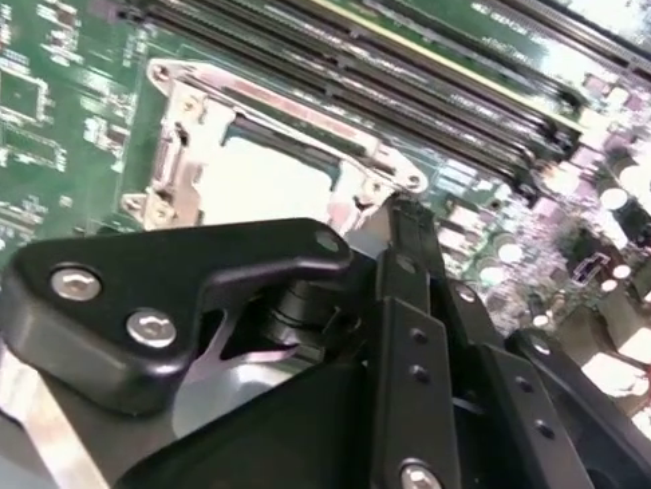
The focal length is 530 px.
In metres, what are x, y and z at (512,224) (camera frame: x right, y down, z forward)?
(0.071, -0.008, 0.199)

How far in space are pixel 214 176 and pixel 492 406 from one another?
0.446ft

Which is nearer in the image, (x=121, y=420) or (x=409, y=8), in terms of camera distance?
(x=121, y=420)

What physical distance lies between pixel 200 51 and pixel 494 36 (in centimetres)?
9.4

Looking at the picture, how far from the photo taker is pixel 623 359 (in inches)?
7.69

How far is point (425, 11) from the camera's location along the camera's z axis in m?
0.160

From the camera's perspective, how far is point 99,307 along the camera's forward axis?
0.245ft

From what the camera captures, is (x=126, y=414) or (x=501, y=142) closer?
(x=126, y=414)

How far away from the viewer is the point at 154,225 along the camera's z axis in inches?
8.34

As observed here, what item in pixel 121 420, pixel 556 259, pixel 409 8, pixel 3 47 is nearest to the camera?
pixel 121 420

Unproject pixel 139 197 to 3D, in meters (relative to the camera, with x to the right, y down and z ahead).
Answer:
(-0.072, -0.018, 0.210)

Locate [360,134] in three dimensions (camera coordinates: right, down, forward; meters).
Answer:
(0.012, -0.038, 0.184)

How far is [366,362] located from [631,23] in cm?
13.7

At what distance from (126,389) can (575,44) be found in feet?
0.496

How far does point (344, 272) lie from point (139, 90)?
112 millimetres

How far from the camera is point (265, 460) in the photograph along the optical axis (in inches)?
2.63

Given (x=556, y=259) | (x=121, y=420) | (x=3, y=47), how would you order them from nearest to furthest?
(x=121, y=420), (x=3, y=47), (x=556, y=259)

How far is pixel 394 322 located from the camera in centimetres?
9.3

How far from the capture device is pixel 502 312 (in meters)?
0.224

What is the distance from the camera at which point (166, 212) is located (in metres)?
0.206

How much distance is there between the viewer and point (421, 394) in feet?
0.260

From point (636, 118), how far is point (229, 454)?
0.561 feet
